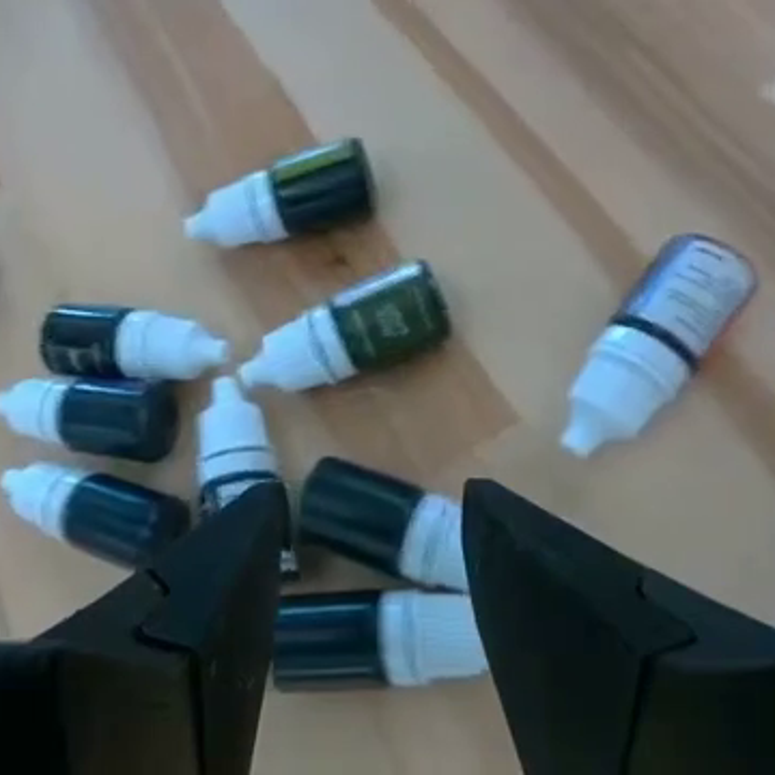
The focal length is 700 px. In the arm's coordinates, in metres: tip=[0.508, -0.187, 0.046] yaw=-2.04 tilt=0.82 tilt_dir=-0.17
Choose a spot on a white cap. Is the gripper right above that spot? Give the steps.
White cap: pixel (429, 636)
Where the gripper would land: (407, 548)
Offset right in the image ≈ 0.002 m
Offset up in the image ≈ -0.016 m
Image right, in the arm's axes = (cos(yaw), sin(yaw)) = (cos(-2.04), sin(-2.04)) = (-0.452, -0.892)
Image up, in the arm's axes = (-sin(yaw), cos(yaw)) = (0.892, -0.452)
Move = offset right × image right + offset up × image up = 0.002 × (-0.452, -0.892) + (-0.016) × (0.892, -0.452) = (-0.015, 0.005) m
Goal = tip + move = (0.508, -0.187) + (-0.015, 0.005) = (0.493, -0.182) m
Distance to move = √((-0.015)² + 0.005²) = 0.016 m
Lined up (within 0.02 m)? 0.016 < 0.02, so yes
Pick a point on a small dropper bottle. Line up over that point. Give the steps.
Small dropper bottle: pixel (95, 509)
Where the gripper would land: (407, 548)
Offset right in the image ≈ -0.069 m
Offset up in the image ≈ 0.013 m
Image right, in the arm's axes = (cos(yaw), sin(yaw)) = (cos(-2.04), sin(-2.04)) = (-0.452, -0.892)
Image up, in the arm's axes = (-sin(yaw), cos(yaw)) = (0.892, -0.452)
Move = offset right × image right + offset up × image up = -0.069 × (-0.452, -0.892) + 0.013 × (0.892, -0.452) = (0.043, 0.056) m
Goal = tip + move = (0.508, -0.187) + (0.043, 0.056) = (0.551, -0.131) m
Distance to move = √(0.043² + 0.056²) = 0.071 m
Lined up before moving (within 0.02 m)? 0.071 ≥ 0.02, so no
